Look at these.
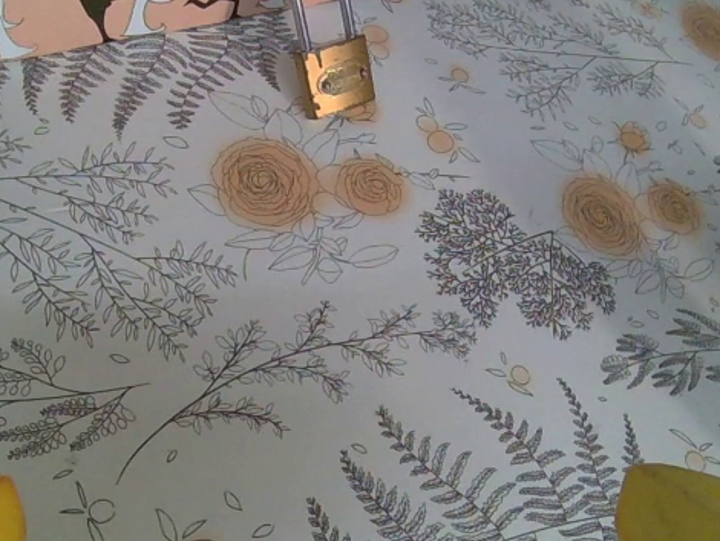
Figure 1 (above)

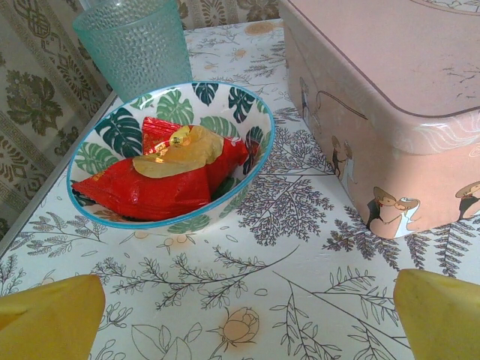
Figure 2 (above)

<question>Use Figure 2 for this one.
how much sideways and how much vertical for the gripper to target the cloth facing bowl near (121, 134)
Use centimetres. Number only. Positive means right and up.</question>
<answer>[-8.7, 1.2]</answer>
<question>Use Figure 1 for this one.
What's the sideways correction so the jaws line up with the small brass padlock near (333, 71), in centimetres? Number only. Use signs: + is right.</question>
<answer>0.8</answer>
